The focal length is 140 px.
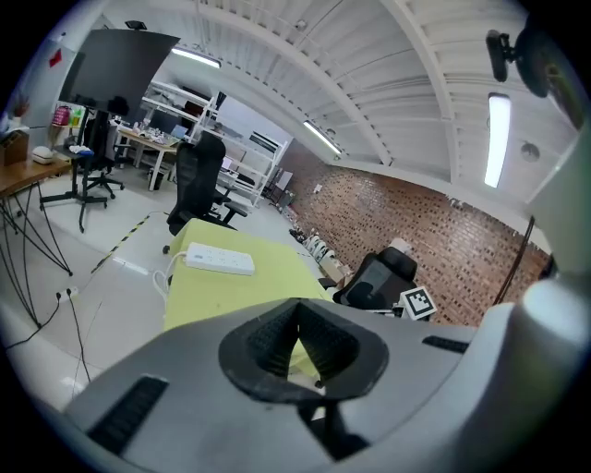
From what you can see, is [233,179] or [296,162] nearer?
[233,179]

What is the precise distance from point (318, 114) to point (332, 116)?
15.40 inches

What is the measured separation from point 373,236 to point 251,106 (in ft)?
13.874

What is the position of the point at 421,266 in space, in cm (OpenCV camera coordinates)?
(189.3, 52.7, 166.9)

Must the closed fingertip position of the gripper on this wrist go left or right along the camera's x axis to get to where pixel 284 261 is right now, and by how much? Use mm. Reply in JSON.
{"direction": "left", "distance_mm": 66}

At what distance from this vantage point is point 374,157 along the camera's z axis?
298.8cm

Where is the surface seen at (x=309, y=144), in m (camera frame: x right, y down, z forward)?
(0.383, -2.533, 3.655)

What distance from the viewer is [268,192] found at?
6376 mm

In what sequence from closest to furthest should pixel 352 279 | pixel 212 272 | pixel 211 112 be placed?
pixel 212 272, pixel 352 279, pixel 211 112

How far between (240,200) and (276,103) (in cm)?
248.8

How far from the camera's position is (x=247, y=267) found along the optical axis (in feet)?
1.480

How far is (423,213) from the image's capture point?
1846 millimetres

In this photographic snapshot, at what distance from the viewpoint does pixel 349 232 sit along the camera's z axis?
293.4cm

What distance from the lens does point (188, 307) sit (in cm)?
24.5

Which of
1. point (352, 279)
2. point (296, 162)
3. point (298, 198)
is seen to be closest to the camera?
point (352, 279)

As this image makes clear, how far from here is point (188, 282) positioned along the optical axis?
0.971 feet

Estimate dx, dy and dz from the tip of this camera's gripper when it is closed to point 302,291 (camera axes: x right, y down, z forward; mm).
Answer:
(16, 191, 436)

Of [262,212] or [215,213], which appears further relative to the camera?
[262,212]

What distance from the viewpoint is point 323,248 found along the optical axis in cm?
303.0

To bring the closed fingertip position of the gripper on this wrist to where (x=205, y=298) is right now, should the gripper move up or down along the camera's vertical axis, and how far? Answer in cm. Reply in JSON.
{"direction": "down", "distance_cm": 11.2}

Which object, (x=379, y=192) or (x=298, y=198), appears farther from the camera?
(x=298, y=198)

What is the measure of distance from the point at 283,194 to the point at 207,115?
147.23 inches

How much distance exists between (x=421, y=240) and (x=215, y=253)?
262.0cm

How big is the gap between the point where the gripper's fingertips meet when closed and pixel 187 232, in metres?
0.549

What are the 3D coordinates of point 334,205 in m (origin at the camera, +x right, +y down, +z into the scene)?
(0.991, -0.686, 3.525)

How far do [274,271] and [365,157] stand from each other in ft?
12.750

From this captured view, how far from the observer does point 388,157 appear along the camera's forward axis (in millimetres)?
2510
